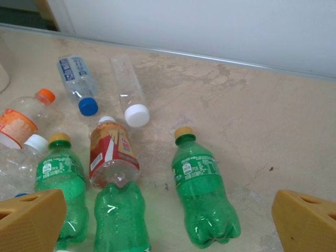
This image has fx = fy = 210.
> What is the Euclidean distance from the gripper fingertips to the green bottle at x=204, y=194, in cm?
Approximately 16.1cm.
